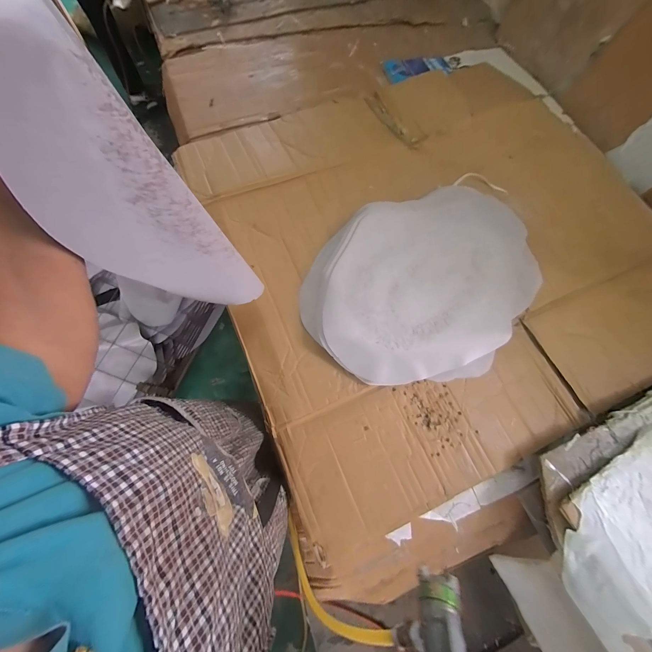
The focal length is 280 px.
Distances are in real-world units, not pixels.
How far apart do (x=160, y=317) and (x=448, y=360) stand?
98.7 centimetres

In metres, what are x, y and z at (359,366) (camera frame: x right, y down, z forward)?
(0.065, 0.079, 0.549)

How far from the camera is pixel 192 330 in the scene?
44.86 inches

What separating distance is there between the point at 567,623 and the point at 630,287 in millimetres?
679

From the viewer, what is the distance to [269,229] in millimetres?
673

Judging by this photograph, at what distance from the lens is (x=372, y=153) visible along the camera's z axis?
29.35 inches

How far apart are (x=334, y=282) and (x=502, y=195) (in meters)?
0.56

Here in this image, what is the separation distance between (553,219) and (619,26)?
1.858 feet

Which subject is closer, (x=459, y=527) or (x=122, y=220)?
(x=122, y=220)

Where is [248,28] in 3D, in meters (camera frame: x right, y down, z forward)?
(-0.260, -1.006, 0.941)

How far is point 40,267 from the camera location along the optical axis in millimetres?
235

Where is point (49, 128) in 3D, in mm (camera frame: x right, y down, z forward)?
(-181, -129, 182)

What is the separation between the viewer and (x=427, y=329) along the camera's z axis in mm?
567

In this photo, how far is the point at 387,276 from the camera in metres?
0.60

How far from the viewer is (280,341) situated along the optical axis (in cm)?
58.3

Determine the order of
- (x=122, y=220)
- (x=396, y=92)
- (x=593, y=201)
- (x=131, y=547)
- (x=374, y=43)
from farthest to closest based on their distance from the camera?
1. (x=374, y=43)
2. (x=396, y=92)
3. (x=593, y=201)
4. (x=122, y=220)
5. (x=131, y=547)

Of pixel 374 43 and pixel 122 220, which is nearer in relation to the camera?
pixel 122 220

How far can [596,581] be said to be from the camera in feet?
1.37

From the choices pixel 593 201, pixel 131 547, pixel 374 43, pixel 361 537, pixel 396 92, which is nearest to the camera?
pixel 131 547

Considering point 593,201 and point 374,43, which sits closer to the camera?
point 593,201

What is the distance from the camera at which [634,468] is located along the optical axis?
471mm

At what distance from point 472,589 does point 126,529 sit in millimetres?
1342

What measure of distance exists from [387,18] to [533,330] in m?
1.22
